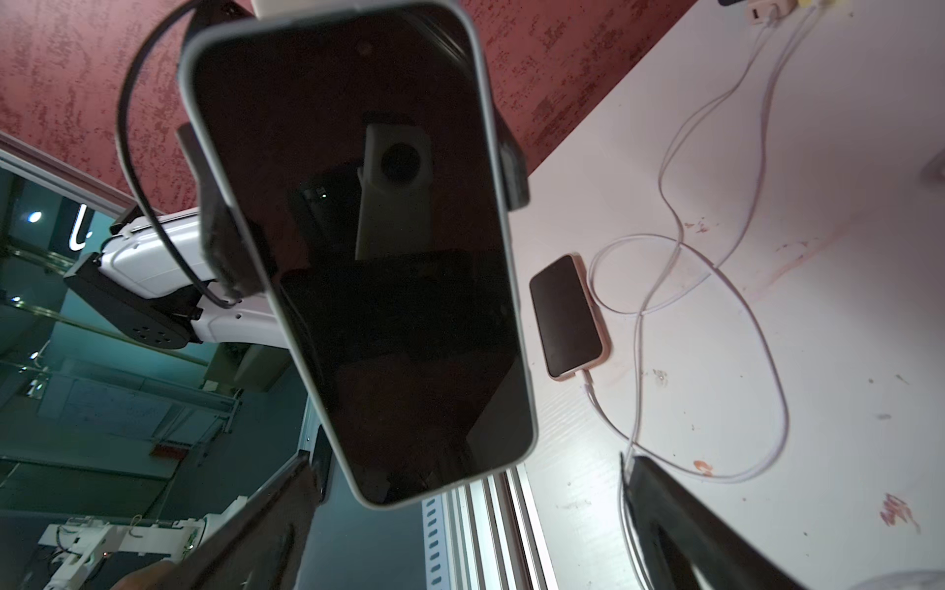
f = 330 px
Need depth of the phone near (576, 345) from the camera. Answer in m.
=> 0.371 m.
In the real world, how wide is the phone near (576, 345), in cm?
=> 7.5 cm.
